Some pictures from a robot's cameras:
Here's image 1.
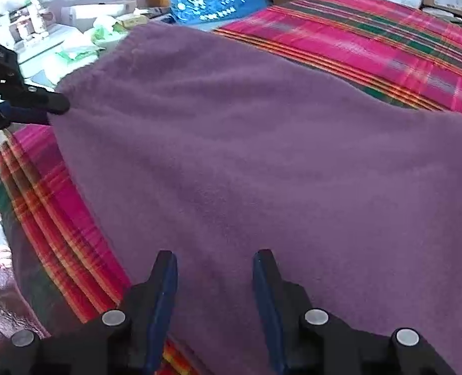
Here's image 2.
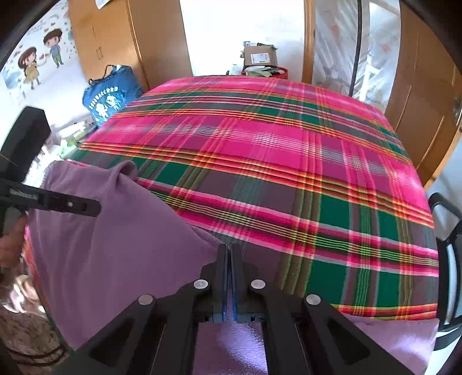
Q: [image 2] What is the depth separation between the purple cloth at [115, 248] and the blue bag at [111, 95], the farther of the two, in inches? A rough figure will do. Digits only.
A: 18
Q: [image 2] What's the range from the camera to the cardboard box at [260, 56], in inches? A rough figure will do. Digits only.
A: 35
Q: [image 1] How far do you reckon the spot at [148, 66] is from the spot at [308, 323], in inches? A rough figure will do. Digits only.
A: 9
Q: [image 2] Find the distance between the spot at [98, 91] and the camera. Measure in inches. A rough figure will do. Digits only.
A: 21
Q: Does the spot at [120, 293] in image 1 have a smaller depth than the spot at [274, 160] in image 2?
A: yes
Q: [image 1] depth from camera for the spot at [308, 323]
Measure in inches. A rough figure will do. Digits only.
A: 3
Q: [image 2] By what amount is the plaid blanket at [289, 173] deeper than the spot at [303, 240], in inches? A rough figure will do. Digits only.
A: 2
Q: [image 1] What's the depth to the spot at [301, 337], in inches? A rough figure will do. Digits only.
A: 3
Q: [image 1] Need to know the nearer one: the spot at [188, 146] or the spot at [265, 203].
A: spot at [265, 203]
